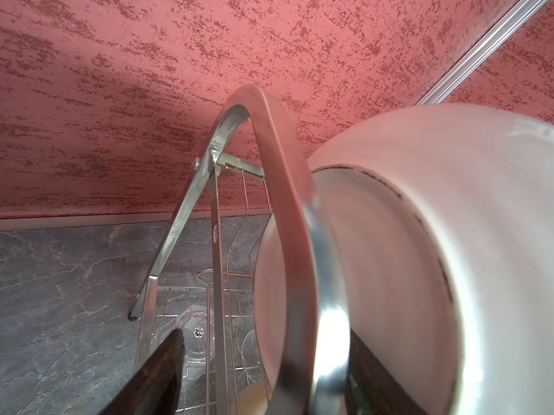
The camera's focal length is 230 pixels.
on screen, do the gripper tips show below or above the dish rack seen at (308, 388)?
above
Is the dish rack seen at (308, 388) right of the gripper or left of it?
right
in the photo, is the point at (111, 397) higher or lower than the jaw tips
lower
